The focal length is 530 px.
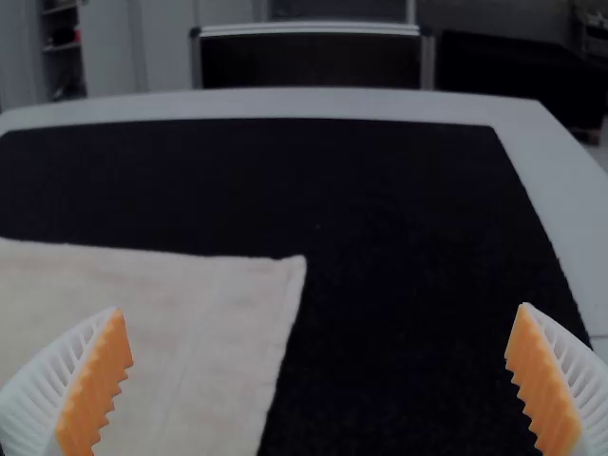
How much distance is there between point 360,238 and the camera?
0.519 metres

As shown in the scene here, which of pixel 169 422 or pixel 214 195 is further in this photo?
pixel 214 195

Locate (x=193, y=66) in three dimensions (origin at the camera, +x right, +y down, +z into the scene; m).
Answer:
(-0.398, -0.578, 1.657)

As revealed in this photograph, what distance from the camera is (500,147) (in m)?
0.739

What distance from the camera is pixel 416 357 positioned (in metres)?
0.371

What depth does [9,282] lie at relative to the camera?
1.494 feet

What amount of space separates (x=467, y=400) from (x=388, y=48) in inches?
53.99

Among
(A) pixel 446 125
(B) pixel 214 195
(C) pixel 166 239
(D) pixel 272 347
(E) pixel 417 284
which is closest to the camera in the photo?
(D) pixel 272 347

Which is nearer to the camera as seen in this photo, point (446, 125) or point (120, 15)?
point (446, 125)

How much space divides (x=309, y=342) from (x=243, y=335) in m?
0.051

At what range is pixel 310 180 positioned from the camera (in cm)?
63.8

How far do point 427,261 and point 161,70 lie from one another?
359.4 centimetres

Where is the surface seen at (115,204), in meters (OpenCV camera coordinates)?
(-0.238, -0.040, 0.602)

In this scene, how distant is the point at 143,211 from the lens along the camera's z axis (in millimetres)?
582

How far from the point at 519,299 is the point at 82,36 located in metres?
3.536

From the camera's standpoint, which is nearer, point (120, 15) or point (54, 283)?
point (54, 283)

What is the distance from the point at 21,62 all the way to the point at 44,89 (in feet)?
1.317

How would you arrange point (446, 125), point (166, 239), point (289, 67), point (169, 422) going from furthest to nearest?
1. point (289, 67)
2. point (446, 125)
3. point (166, 239)
4. point (169, 422)

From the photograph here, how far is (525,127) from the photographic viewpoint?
2.815ft

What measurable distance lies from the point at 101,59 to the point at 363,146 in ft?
10.583

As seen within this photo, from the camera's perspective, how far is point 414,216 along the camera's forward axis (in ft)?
1.826

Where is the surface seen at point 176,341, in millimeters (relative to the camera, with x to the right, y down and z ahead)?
(-104, 80, 390)

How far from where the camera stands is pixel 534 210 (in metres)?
0.567
